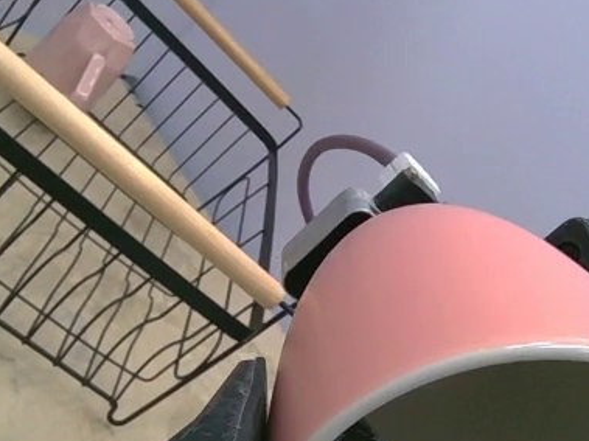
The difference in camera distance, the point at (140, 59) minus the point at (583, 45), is twenty-five centimetres.
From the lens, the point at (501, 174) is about eighty-three centimetres away.
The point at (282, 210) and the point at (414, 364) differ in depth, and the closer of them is the point at (414, 364).
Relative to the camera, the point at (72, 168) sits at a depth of seventy-two centimetres.
